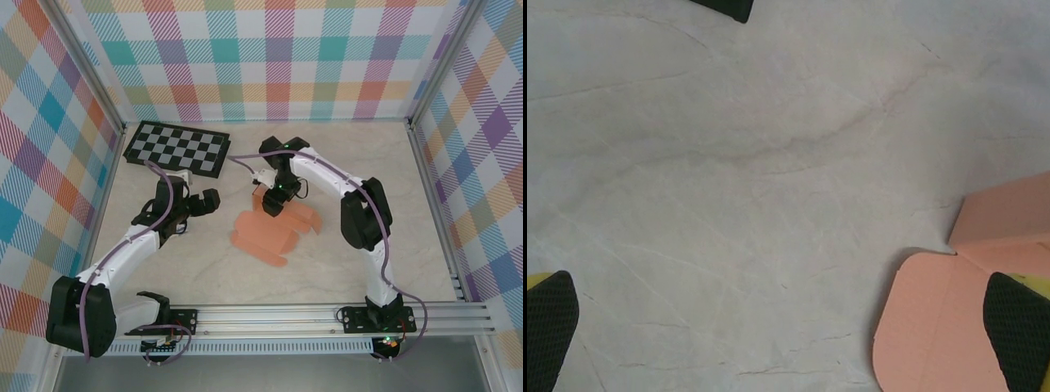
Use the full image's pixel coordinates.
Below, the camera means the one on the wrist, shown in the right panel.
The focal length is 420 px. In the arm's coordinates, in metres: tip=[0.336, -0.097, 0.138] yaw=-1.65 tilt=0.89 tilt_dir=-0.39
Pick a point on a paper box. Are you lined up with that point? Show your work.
Paper box: pixel (942, 328)
Spot straight below the gripper: (688, 301)
Gap right in the image ≈ 0.146 m
Gap up in the image ≈ -0.016 m
Image right, in the arm's axes = (cos(yaw), sin(yaw)) = (cos(-1.65), sin(-1.65)) = (-0.079, -0.997)
Image up, in the arm's axes = (-sin(yaw), cos(yaw)) = (0.997, -0.079)
Move = gap right × image right + gap up × image up = 0.146 × (-0.079, -0.997) + (-0.016) × (0.997, -0.079) = (-0.027, -0.144) m
Target = tip + move = (0.336, -0.097) + (-0.027, -0.144) = (0.309, -0.241) m
Length of the move = √((-0.027)² + (-0.144)²) = 0.147 m
Lined up (within 0.02 m)? 0.147 ≥ 0.02, so no
